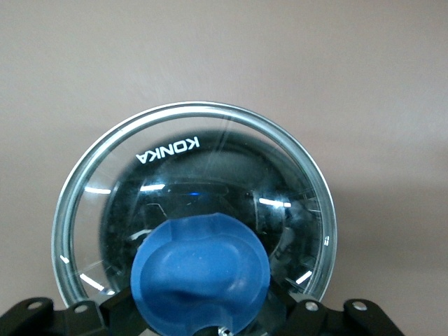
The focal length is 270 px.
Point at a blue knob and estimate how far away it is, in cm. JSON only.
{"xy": [199, 273], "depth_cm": 11.8}
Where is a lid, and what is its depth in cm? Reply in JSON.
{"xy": [180, 161], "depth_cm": 16.6}
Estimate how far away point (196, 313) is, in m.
0.117
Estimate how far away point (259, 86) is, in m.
0.270
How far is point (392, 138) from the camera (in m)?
0.280
